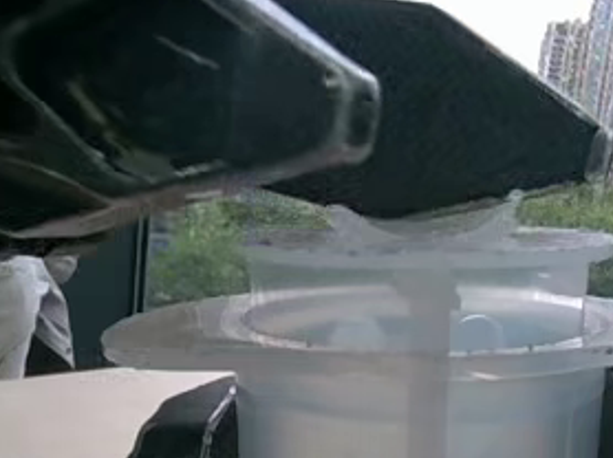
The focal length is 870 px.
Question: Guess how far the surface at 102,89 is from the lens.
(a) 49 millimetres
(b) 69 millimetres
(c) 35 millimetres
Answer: b

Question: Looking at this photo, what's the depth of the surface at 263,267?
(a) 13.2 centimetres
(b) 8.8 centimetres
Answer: b

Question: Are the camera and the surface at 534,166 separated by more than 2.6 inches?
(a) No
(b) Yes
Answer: b

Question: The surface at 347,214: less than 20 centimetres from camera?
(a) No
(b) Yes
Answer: b

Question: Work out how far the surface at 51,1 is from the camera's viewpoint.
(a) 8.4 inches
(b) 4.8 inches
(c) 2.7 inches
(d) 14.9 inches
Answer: c

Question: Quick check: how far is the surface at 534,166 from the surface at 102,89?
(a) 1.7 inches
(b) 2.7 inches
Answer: a

